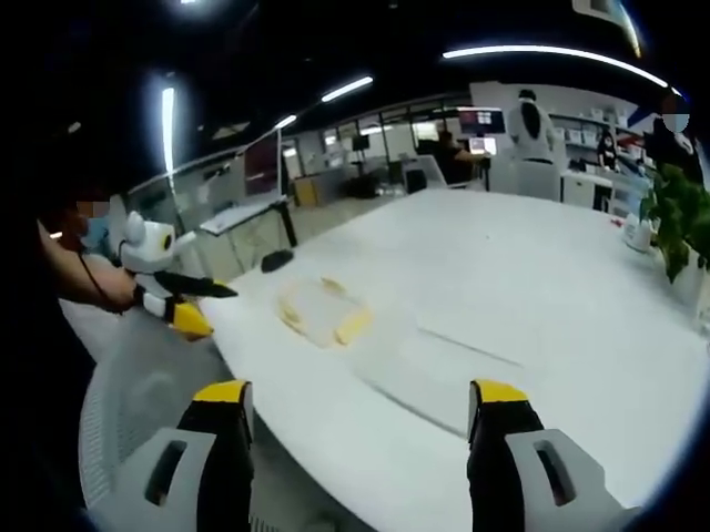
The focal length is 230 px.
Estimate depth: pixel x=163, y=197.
381.0 centimeters

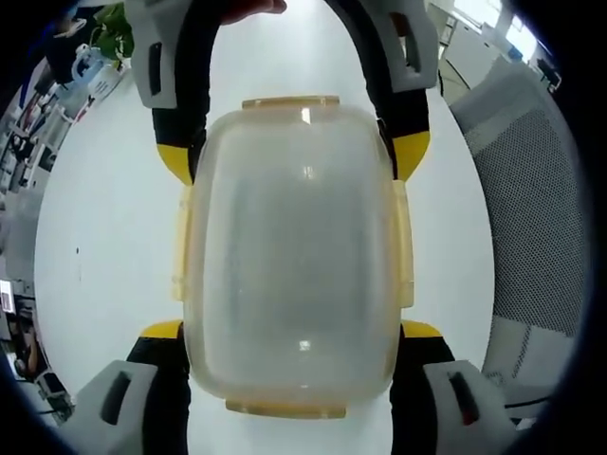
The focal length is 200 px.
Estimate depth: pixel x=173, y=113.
7.4 centimeters

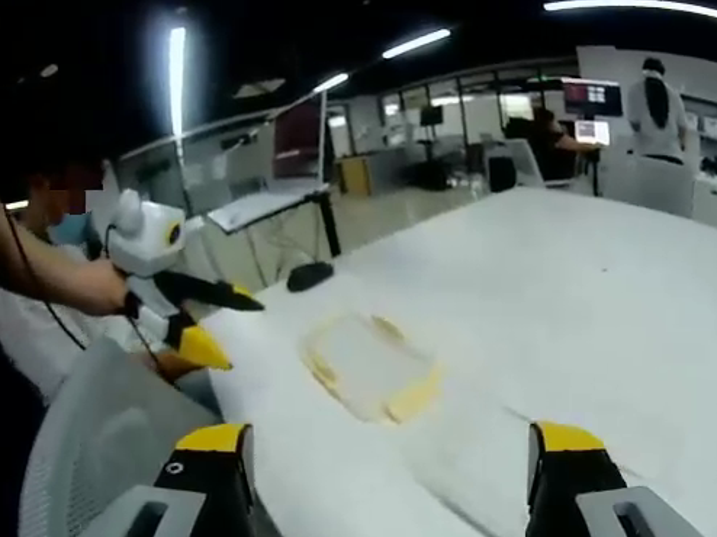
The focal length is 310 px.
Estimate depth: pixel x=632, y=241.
49.0 centimeters

